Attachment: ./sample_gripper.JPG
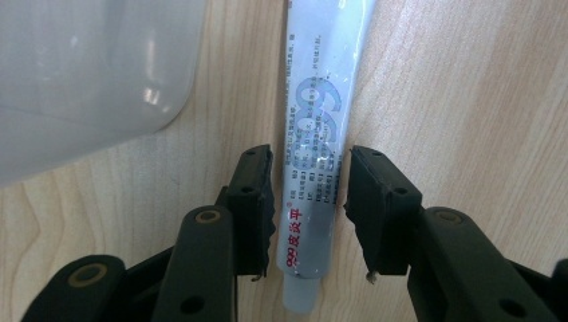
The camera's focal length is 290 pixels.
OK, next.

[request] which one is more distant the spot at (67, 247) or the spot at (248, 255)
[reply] The spot at (67, 247)
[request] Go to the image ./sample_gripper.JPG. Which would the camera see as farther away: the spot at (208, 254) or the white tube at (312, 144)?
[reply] The white tube at (312, 144)
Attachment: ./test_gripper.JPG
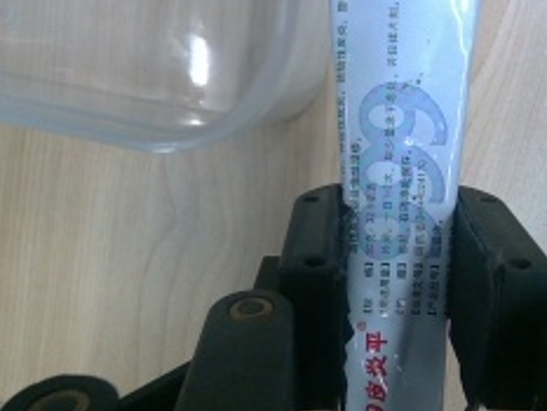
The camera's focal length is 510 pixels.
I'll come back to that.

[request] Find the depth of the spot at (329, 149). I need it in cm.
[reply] 22.9 centimeters
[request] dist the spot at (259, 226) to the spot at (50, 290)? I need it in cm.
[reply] 11.6 centimeters
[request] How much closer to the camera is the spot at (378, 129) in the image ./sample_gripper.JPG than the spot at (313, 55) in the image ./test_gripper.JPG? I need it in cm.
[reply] 10.6 centimeters
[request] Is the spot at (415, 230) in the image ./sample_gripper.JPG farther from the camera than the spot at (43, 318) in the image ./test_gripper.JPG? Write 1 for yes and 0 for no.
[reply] 0
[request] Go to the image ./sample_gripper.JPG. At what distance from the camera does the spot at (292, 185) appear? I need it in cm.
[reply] 10.7 centimeters
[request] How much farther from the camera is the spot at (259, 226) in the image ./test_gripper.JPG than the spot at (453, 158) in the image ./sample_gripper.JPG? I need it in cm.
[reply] 12.3 centimeters
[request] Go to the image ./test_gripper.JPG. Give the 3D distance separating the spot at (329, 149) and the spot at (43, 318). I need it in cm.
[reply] 17.4 centimeters
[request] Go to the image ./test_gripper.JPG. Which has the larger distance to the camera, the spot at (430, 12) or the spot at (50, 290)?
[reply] The spot at (50, 290)
